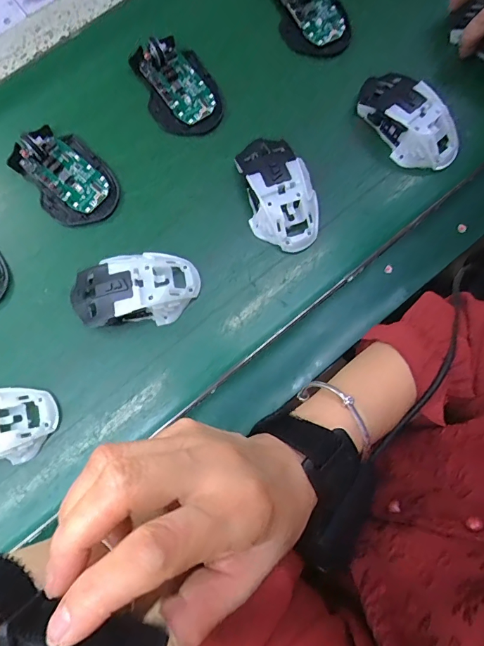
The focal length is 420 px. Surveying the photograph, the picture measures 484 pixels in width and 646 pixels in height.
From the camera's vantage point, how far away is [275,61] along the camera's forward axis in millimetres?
467

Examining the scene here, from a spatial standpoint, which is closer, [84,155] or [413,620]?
[413,620]

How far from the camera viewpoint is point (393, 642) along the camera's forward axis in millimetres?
204

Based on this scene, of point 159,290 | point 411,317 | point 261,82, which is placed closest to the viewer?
point 411,317

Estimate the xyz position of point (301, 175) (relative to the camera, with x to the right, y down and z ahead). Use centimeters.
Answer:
(5.6, -13.8, 39.2)

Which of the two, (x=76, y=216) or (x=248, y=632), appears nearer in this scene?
(x=248, y=632)

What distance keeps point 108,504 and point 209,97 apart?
0.411 metres

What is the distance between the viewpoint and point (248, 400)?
38.3cm

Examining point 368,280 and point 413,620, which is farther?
point 368,280

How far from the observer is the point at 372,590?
232mm

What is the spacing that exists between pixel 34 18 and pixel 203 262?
0.350 m

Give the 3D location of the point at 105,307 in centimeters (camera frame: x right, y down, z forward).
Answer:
(-12.0, -1.3, 36.9)

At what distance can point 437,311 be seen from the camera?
320 mm

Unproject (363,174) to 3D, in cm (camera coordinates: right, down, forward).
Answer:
(12.6, -15.4, 43.4)

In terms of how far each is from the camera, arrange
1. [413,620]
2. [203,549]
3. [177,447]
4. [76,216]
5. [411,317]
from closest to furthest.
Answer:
[203,549]
[177,447]
[413,620]
[411,317]
[76,216]

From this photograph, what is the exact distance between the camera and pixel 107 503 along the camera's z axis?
151 mm

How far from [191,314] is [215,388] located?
2.90 inches

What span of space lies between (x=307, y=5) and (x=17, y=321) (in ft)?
1.455

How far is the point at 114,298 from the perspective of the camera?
0.367 m

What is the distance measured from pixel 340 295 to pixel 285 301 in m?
0.052

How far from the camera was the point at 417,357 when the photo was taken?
0.306 metres

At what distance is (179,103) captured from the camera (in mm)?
432

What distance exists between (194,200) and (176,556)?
34.0 cm
